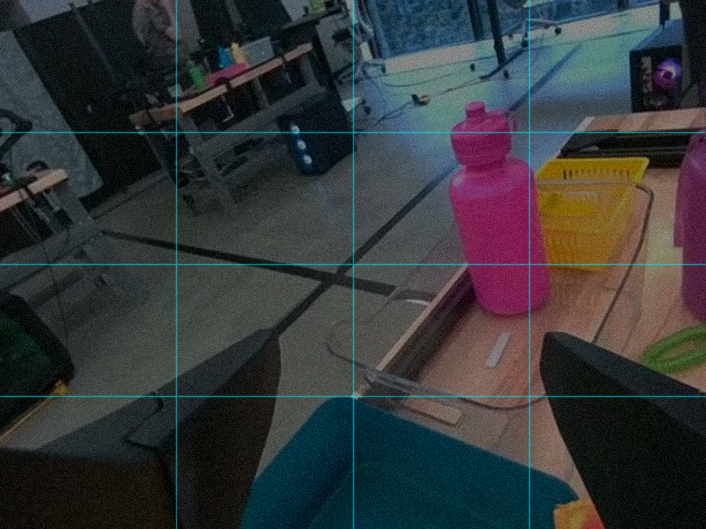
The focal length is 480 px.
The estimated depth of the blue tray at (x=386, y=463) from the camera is 0.35 m.
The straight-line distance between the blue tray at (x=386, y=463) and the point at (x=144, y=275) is 3.28 m.
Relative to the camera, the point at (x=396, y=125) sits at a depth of 4.15 m.
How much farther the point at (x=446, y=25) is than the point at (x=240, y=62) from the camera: 1.58 m.
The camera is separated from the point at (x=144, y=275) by 3.30 m.
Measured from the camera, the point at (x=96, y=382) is 2.34 m away.
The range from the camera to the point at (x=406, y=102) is 4.62 m.
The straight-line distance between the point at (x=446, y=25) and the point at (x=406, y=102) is 1.21 m.
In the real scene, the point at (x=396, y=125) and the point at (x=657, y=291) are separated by 3.94 m, point to point.
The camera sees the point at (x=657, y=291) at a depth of 0.41 m.
